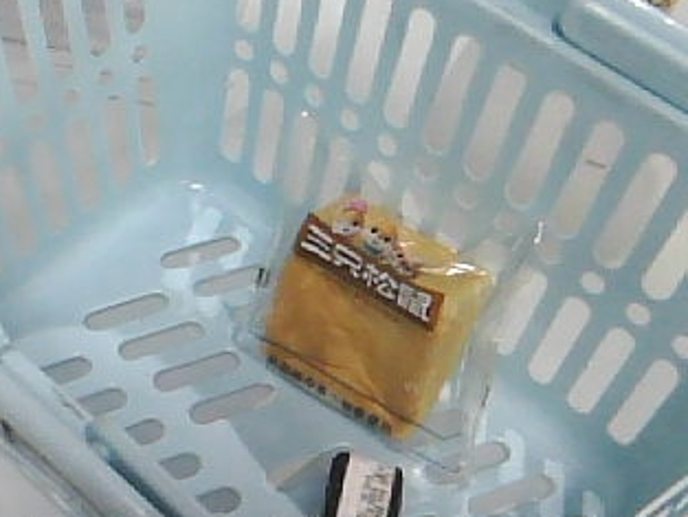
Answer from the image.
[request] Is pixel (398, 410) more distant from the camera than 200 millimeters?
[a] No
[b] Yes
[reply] [b] Yes
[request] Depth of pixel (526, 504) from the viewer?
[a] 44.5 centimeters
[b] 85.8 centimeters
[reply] [a] 44.5 centimeters
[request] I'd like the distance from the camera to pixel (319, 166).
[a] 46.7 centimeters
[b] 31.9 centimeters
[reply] [a] 46.7 centimeters
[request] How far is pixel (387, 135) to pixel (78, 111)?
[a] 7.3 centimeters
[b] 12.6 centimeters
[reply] [b] 12.6 centimeters
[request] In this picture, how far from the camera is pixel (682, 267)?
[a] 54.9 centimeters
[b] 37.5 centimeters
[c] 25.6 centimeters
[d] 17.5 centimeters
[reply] [b] 37.5 centimeters
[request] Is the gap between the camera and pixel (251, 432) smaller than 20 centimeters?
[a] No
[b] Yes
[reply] [a] No
